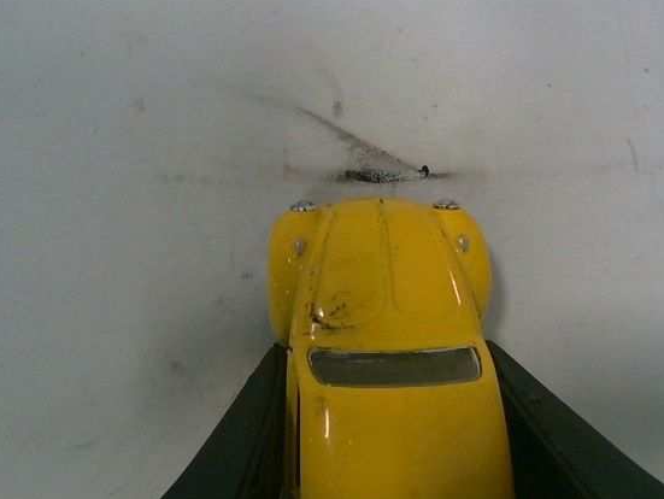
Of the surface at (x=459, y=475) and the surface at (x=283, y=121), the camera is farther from the surface at (x=283, y=121).
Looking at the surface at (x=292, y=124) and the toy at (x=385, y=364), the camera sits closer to the toy at (x=385, y=364).
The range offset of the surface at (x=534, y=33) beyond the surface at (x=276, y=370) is 5.4 cm.
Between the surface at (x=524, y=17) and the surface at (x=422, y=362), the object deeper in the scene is the surface at (x=524, y=17).
